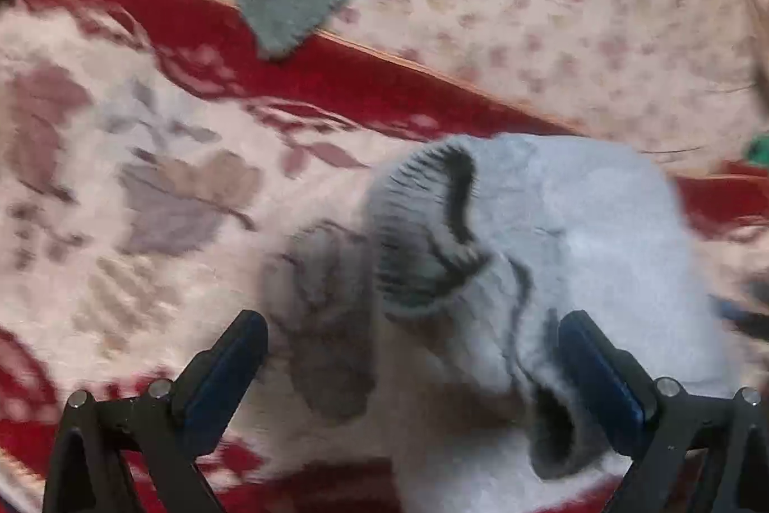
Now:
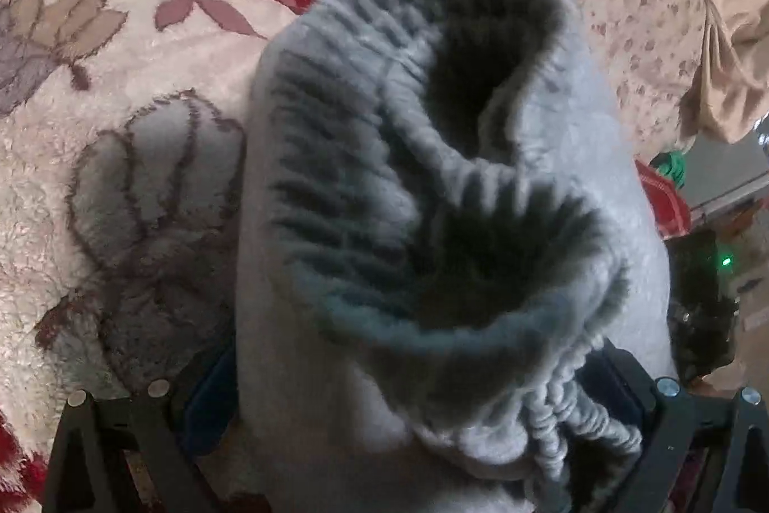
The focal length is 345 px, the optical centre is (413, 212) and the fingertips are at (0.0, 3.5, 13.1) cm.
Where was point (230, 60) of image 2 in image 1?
[347, 192]
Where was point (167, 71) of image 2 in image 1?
[305, 208]
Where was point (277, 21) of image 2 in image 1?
[373, 148]
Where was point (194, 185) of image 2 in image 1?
[342, 279]
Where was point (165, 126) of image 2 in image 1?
[316, 247]
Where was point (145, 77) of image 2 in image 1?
[291, 215]
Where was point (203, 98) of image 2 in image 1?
[336, 224]
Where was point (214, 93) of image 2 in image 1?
[343, 219]
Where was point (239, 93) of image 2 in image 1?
[360, 216]
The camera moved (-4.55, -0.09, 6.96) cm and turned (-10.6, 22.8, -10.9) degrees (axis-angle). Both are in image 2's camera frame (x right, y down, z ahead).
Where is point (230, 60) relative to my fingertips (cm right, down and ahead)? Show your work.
In image 1: (347, 192)
Lens distortion: too large to triangulate
Depth by eye ≈ 15.2 cm
Right of the camera ≈ -9.7 cm
Down from the camera ≈ -8.1 cm
From the fingertips = (right, down, depth) − fingertips = (-9.7, -8.1, 15.2) − (0.0, 3.5, 13.1) = (-9.7, -11.6, 2.1) cm
Would the fingertips close on that exact spot? no
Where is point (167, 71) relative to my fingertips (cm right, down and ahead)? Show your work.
In image 1: (305, 208)
Lens distortion: too large to triangulate
Depth by eye ≈ 12.2 cm
Right of the camera ≈ -11.6 cm
Down from the camera ≈ -6.6 cm
From the fingertips = (right, down, depth) − fingertips = (-11.6, -6.6, 12.2) − (0.0, 3.5, 13.1) = (-11.6, -10.1, -0.9) cm
Would the fingertips close on that exact spot? no
